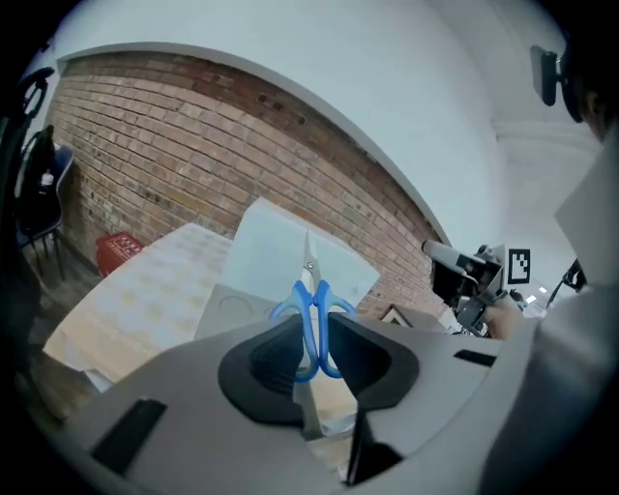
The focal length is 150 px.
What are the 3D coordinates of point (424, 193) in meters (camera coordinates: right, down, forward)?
(0.606, -0.277, 0.643)

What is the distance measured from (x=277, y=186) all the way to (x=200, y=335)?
594 millimetres

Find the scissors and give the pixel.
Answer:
(309,314)

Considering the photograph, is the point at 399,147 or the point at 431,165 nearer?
the point at 399,147

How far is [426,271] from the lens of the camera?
1.169 metres

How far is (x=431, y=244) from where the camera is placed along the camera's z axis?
20.1 cm

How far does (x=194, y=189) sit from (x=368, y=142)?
2.550ft

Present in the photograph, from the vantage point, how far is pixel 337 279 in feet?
1.448

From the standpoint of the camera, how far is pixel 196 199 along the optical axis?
54.6cm

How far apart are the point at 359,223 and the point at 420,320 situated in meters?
1.270

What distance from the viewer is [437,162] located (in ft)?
1.933

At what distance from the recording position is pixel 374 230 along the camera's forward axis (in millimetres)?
828

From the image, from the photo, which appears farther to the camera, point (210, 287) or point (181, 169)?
point (181, 169)

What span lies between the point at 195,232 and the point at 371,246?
94.3 cm

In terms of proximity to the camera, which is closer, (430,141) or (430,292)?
(430,141)

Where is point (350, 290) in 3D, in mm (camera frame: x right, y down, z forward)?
(136, 152, 474)

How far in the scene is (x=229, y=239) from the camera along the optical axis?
655 millimetres

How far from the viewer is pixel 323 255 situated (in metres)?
0.396
